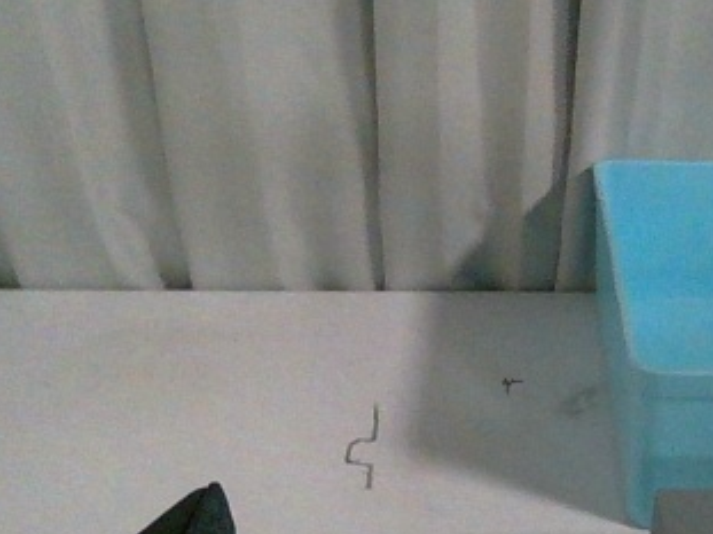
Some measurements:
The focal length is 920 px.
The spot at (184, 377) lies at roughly 0.579 meters from the camera.
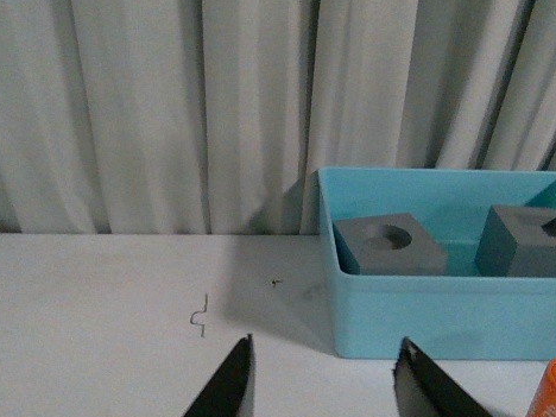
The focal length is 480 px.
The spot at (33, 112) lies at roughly 0.536 meters from the camera.
